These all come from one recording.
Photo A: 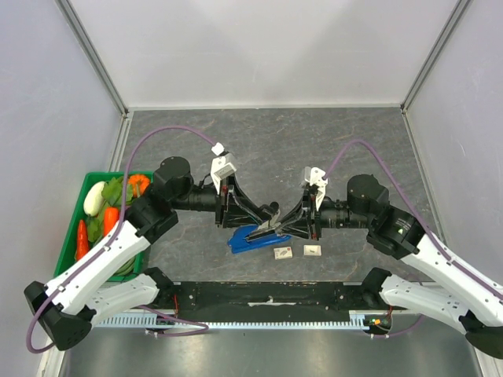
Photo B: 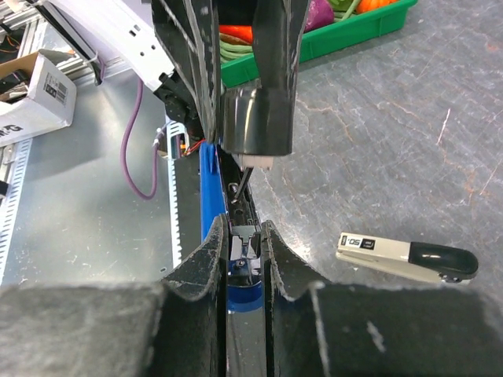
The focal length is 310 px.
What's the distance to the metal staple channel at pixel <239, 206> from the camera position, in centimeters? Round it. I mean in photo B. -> ~15 centimetres
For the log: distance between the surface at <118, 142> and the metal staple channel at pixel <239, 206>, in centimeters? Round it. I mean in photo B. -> ~55 centimetres
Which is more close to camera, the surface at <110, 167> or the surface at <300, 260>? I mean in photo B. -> the surface at <300, 260>
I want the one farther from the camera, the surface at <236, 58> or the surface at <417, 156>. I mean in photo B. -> the surface at <236, 58>
